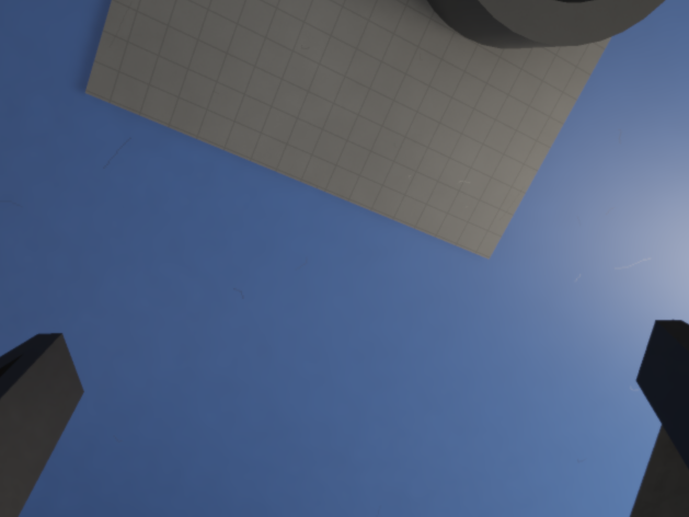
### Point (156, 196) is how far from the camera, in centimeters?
24.3 cm.

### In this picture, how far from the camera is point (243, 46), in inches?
8.9 in.

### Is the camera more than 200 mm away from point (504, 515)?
Yes.

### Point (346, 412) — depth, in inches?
11.9 in.

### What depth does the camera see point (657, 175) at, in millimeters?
282 mm.

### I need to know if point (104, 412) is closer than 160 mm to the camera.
No.

